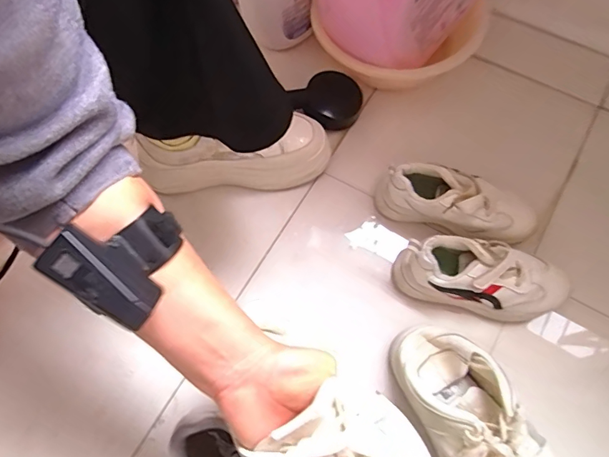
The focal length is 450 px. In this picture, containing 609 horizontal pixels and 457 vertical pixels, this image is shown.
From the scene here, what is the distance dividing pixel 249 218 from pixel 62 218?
33.1 centimetres

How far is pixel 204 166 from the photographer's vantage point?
57.4cm

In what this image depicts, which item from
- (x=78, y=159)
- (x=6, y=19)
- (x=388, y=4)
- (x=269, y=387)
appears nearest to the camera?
(x=6, y=19)

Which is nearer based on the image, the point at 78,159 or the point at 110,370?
the point at 78,159

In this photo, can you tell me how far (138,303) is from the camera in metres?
0.255

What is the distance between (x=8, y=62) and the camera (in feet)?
0.656

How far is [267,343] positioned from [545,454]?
12.09 inches

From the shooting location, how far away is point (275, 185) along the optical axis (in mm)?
591

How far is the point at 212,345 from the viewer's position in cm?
30.8

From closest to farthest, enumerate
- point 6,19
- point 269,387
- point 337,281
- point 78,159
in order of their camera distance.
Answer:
1. point 6,19
2. point 78,159
3. point 269,387
4. point 337,281

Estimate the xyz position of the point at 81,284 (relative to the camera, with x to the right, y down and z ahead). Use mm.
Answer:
(-124, 31, 250)

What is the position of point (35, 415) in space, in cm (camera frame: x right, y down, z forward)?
(-31.0, 21.5, 51.8)

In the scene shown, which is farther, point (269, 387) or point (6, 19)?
point (269, 387)

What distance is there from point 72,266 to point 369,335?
370mm

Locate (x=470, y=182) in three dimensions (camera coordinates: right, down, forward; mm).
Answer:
(194, -53, 524)

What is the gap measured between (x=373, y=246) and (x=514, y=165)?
0.239 m

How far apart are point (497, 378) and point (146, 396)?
0.378 meters

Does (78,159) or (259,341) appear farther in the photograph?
(259,341)

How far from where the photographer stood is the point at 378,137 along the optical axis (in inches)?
24.95

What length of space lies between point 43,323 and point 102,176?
35.3 cm

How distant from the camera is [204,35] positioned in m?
0.340

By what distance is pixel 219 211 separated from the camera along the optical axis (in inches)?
23.56

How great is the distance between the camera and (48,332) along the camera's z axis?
1.775 ft
